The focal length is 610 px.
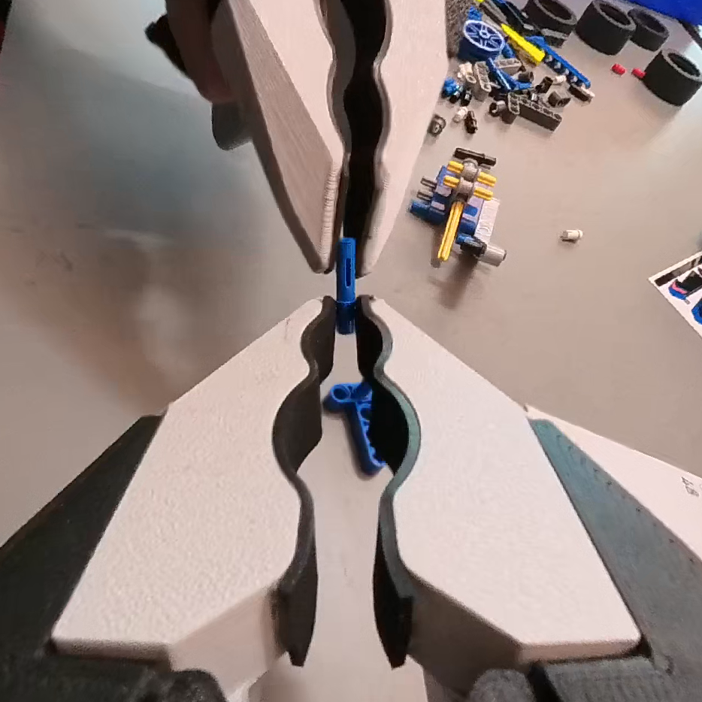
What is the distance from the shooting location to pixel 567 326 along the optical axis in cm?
28.4

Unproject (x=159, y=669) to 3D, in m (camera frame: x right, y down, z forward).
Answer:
(-0.020, 0.033, 0.062)

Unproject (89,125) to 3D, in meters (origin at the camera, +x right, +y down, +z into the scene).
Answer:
(-0.106, -0.091, 0.246)

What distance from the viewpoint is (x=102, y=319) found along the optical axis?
0.653ft

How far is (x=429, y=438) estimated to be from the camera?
0.091 m

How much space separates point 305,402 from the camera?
0.335 feet

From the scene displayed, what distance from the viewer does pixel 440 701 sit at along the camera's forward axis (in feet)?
0.537

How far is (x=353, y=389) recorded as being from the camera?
0.212m

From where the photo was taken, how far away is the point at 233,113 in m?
0.172

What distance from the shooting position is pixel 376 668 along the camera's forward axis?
0.551 ft

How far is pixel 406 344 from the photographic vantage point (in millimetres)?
112
